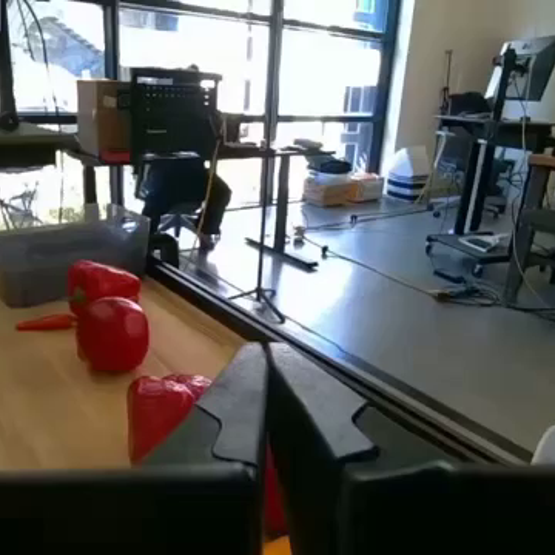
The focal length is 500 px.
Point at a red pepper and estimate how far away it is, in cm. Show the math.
Position in the image: (97, 282)
Endpoints: (68, 287), (139, 287)
Size in pixels = 139 - 68 = 71 px
True size ≈ 7.5 cm
Distance = focal length · true size / size in pixels = 500 · 7.5 / 71 = 52.8 cm
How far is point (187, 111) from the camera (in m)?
2.579
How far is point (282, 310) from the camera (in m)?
2.739
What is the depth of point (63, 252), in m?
0.587
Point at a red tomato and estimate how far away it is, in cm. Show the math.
Position in the image: (111, 330)
Endpoints: (112, 298), (112, 372)
Size in pixels = 372 - 298 = 74 px
True size ≈ 6.5 cm
Distance = focal length · true size / size in pixels = 500 · 6.5 / 74 = 43.9 cm
